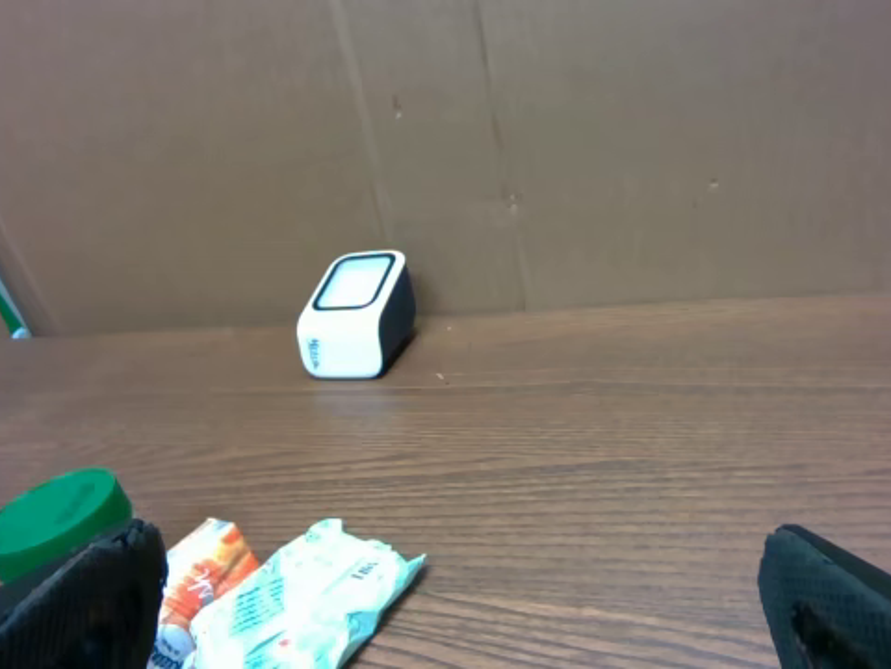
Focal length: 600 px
### Is the packet at x=297, y=616 higher or lower than the gripper's aim point in the wrist camera, and by what distance (inches)? Round it.
down: 7

### Depth reading at the green-lidded jar (inches)? Round it. Just the number.
12

### Figure out whether the green-lidded jar lies left or right of the hand.
left

